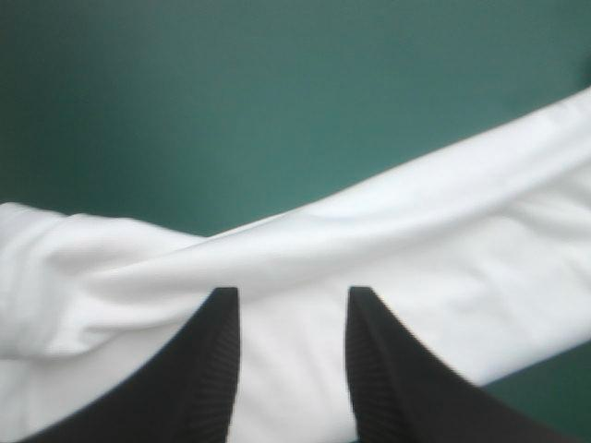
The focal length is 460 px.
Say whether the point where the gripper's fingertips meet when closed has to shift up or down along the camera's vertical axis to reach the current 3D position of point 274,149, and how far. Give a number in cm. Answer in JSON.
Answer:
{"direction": "up", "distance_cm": 6.6}

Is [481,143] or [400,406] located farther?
[481,143]

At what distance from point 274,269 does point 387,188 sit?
9.4 centimetres

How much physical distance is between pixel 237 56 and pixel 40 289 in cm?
20.5

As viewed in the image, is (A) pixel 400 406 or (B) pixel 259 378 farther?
(B) pixel 259 378

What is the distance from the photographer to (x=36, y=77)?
0.325m

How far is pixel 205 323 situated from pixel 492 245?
0.260 metres

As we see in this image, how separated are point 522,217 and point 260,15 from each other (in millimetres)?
235

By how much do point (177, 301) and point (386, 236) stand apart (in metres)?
0.135

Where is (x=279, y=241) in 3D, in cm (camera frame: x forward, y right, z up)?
(28.3, -0.8, -2.7)

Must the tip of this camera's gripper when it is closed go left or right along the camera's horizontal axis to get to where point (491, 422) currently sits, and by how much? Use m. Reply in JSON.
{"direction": "right", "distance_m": 0.026}

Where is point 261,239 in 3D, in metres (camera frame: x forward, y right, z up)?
(0.285, -0.019, -0.026)

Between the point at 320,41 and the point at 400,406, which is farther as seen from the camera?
the point at 320,41

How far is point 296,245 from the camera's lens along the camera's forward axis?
0.280 meters

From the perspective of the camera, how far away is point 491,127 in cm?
33.0

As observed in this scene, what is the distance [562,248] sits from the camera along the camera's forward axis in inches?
12.18

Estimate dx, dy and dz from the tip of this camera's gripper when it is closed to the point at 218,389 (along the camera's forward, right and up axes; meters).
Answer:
(-0.029, -0.016, -0.006)

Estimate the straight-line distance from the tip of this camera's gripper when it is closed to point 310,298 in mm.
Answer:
172

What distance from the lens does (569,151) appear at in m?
0.315

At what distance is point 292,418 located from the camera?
27.5 centimetres

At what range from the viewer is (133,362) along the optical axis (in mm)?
277

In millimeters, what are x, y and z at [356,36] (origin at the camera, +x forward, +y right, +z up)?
(342, 48, 121)

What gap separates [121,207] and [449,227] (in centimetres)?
21.6

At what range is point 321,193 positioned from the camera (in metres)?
0.315

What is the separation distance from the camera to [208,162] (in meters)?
0.317
